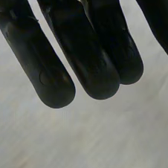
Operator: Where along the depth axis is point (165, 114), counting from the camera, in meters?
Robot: 0.573 meters
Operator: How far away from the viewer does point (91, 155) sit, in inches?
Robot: 21.3 inches
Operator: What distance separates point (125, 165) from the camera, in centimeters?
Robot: 53.8 centimeters
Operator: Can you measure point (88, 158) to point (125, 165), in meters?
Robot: 0.071 meters
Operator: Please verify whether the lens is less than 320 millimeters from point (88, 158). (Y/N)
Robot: N
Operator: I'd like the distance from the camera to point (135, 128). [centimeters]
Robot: 56.1 centimeters
